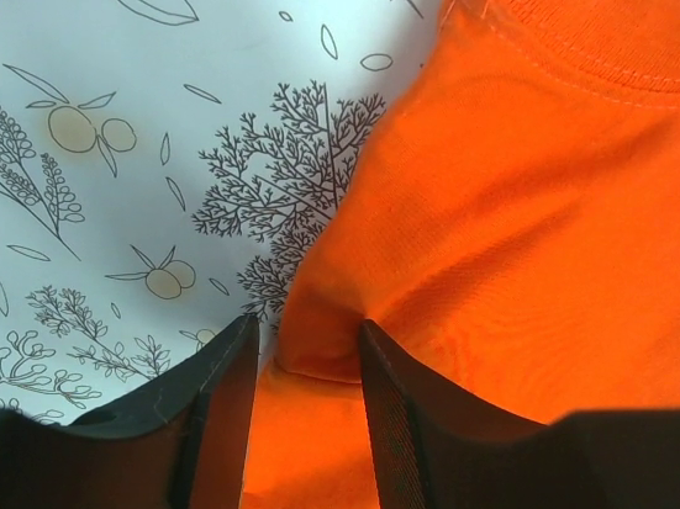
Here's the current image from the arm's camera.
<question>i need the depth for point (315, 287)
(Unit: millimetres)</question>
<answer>137 millimetres</answer>
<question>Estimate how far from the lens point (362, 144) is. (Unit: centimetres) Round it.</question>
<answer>13 centimetres</answer>
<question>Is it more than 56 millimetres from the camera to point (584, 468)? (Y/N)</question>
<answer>N</answer>
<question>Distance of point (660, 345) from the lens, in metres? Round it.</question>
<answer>0.17 metres</answer>
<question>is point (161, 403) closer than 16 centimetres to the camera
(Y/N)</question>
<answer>Y</answer>
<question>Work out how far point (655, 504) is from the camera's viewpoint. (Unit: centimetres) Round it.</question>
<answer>3 centimetres</answer>
